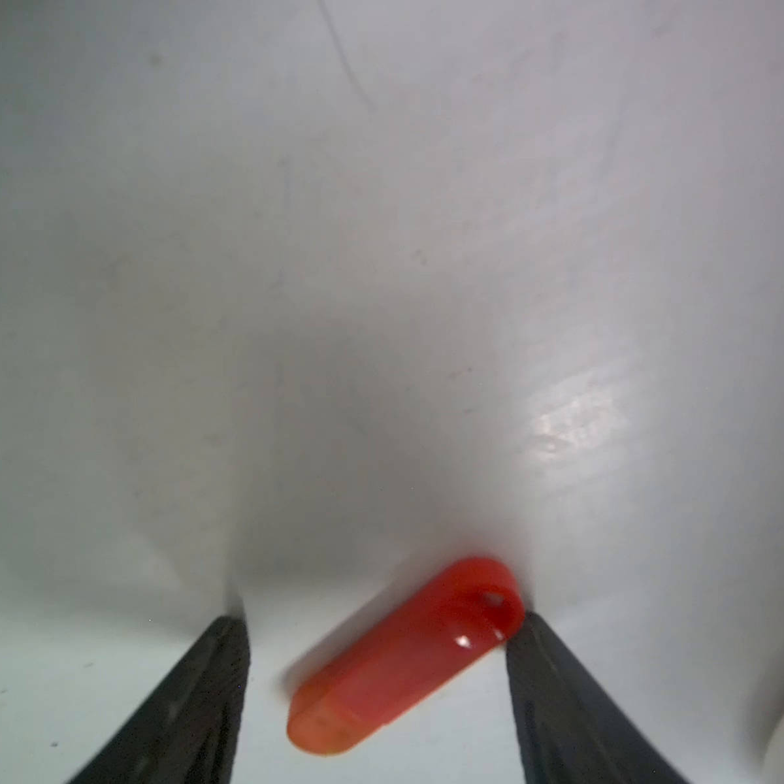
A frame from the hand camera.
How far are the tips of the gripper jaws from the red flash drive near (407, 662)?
0.007 m.
